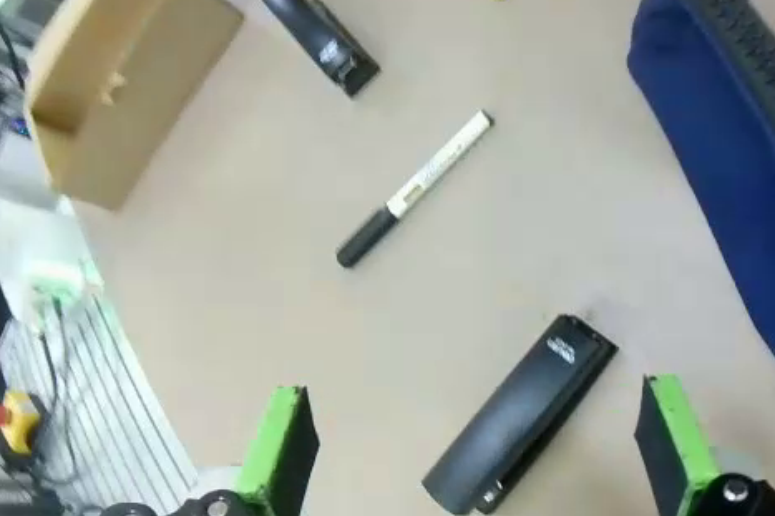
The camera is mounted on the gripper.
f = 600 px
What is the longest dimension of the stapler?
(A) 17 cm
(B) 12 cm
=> (B) 12 cm
